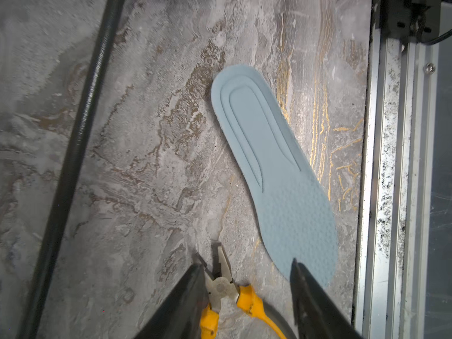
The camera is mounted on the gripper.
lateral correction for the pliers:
Left.
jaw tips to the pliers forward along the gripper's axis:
6 centimeters.
